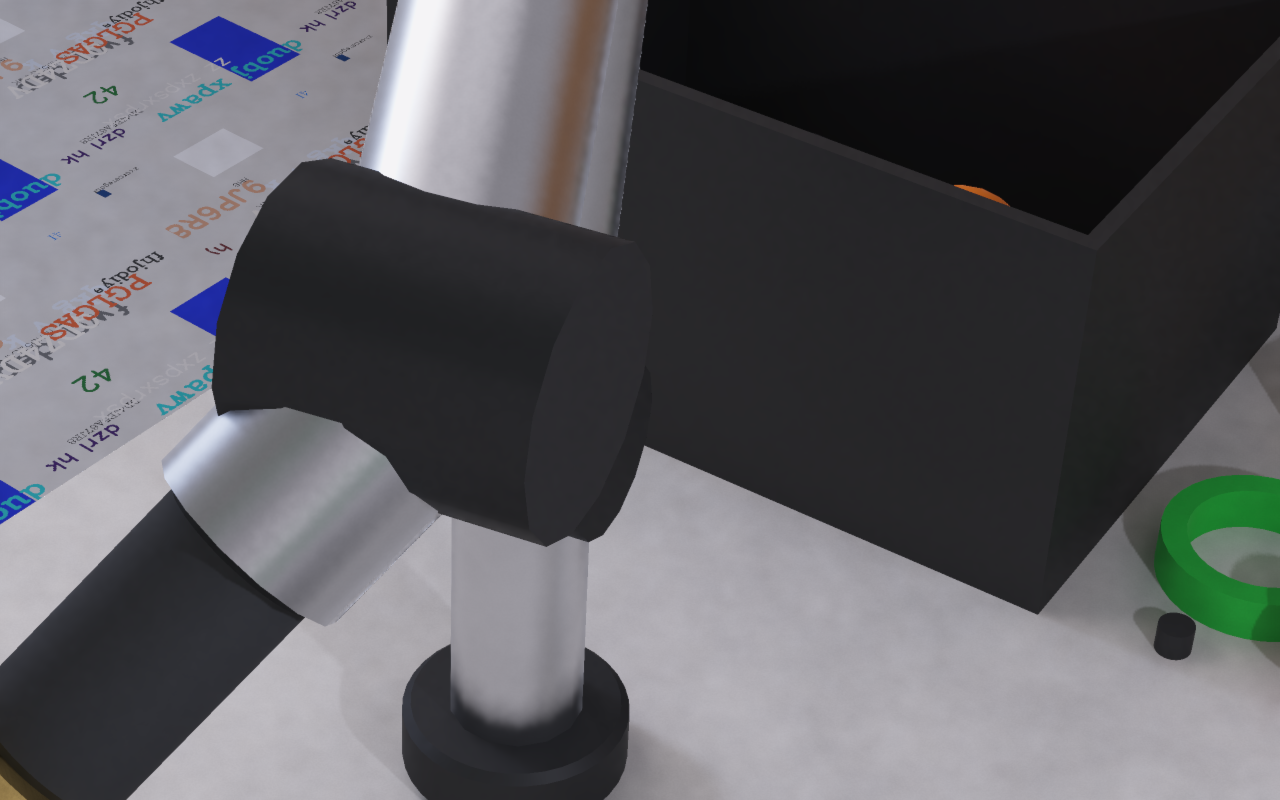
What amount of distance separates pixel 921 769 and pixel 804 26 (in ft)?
1.76

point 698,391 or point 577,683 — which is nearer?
point 577,683

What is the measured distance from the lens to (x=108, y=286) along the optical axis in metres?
3.03

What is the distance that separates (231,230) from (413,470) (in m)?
2.40

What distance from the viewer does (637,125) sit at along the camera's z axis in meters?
1.49

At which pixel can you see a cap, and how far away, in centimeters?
(1174, 636), 147.3 centimeters

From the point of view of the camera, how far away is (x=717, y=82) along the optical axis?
1.83 metres

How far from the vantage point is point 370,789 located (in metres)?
1.39

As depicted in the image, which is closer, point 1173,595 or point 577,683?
point 577,683

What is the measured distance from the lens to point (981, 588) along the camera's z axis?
1.52m

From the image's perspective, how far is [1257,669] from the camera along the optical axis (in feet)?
4.85

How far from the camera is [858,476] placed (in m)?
1.52

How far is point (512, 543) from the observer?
4.240 ft

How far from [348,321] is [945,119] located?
105.2 cm

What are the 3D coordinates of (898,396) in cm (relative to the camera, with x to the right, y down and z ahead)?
(12.7, -0.2, 148.2)

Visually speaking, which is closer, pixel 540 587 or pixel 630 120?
pixel 630 120

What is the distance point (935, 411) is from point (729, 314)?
0.390 feet

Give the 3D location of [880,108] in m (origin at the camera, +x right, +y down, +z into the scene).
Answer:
(0.141, -0.171, 1.775)
